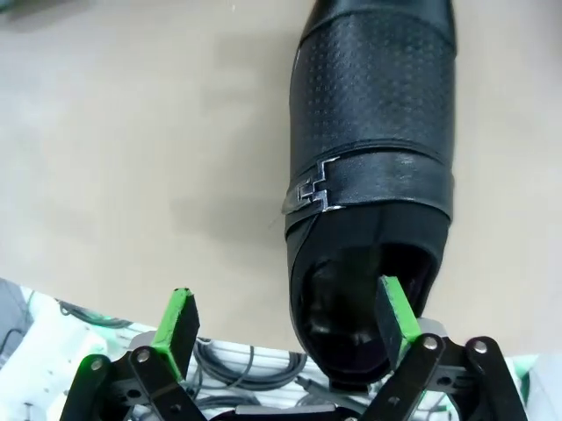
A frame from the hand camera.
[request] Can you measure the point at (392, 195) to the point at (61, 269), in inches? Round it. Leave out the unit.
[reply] 12
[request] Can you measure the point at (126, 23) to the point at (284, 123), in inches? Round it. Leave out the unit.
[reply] 5
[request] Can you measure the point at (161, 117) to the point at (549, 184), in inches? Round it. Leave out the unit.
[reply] 12
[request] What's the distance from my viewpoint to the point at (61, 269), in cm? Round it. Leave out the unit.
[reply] 27
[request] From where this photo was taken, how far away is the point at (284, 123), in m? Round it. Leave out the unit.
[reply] 0.20
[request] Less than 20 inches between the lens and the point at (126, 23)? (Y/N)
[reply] Y.
